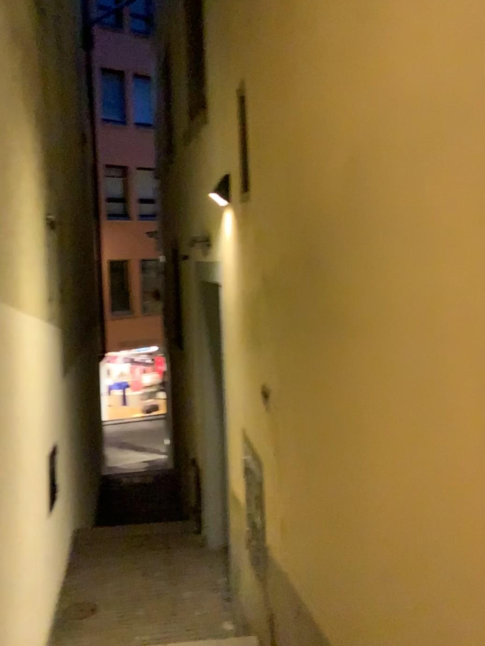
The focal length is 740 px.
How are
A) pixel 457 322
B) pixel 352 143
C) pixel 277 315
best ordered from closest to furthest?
pixel 457 322, pixel 352 143, pixel 277 315

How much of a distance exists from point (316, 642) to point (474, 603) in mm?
1641

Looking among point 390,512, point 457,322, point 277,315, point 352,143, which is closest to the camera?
point 457,322

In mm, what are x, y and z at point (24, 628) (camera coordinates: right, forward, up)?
(-1188, 4183, -1660)

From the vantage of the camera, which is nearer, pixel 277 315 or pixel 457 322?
pixel 457 322

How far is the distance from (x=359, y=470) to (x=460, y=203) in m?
1.04

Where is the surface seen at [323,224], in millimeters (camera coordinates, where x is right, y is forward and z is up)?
(252, 2285, 307)

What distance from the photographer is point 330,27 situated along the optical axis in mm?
2113

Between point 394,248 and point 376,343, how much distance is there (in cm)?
29

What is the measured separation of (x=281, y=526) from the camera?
10.9ft

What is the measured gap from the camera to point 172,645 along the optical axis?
172 inches

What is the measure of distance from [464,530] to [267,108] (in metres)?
1.96

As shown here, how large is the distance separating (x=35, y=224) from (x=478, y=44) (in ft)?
13.0

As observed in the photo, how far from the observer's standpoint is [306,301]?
283 cm

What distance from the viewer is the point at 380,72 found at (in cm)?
177

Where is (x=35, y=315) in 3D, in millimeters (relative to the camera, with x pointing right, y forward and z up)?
(-1285, 4601, 48)

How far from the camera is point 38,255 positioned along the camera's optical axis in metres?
4.89

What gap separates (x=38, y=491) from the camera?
4402 millimetres

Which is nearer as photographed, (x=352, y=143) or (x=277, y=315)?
(x=352, y=143)

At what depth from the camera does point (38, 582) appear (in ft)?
14.7

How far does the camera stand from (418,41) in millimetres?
1526

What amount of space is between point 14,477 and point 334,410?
6.91 feet
